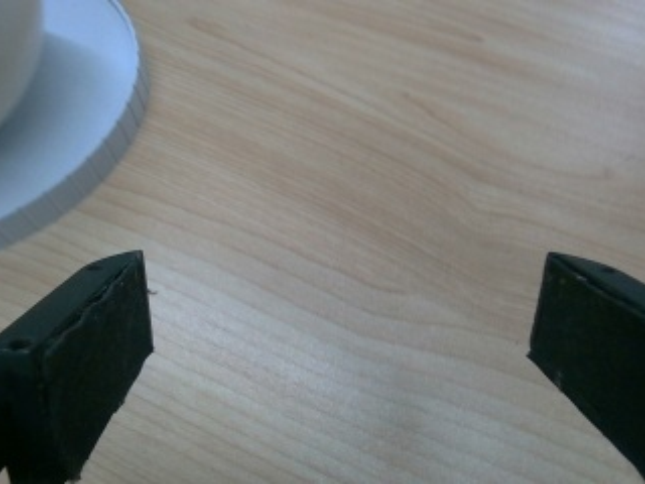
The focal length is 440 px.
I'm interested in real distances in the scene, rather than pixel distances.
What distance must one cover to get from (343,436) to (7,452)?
10.0cm

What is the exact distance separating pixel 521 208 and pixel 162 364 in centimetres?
15.1

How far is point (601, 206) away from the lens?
0.617 feet

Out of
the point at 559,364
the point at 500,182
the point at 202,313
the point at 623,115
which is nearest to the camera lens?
the point at 559,364

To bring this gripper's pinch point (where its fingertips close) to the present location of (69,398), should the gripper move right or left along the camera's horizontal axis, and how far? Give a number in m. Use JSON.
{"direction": "left", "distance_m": 0.040}

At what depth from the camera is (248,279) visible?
0.160 meters

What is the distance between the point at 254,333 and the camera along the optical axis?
150mm

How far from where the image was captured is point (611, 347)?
0.075m

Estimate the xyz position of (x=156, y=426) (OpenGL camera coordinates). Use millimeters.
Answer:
(-52, -58, -134)

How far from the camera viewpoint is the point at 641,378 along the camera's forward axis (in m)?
0.070

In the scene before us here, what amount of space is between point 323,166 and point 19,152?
11.9 cm

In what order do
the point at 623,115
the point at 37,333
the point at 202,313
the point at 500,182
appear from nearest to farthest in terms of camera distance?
the point at 37,333 < the point at 202,313 < the point at 500,182 < the point at 623,115

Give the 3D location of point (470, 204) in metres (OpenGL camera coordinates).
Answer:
(0.061, 0.015, -0.183)

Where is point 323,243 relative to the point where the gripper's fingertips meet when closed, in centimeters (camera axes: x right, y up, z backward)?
(-0.3, 0.6, -5.6)

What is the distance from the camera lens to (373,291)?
0.162 meters

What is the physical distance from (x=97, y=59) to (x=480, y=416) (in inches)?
8.11

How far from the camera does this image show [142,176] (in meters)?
0.176

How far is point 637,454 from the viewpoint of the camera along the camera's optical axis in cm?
7.1

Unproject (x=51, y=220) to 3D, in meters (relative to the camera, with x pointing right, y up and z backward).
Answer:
(-0.103, 0.008, -0.162)

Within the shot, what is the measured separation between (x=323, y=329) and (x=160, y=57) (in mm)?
153

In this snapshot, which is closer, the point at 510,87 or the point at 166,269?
the point at 166,269

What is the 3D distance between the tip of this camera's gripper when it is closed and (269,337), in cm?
5.1

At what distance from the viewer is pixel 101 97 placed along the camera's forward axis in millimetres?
176

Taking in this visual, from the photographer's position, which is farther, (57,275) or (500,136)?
(500,136)

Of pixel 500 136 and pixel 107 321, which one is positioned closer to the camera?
pixel 107 321

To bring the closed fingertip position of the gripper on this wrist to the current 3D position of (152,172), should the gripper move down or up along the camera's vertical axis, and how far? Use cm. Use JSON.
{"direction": "up", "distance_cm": 3.5}

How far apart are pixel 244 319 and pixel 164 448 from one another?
0.154 feet
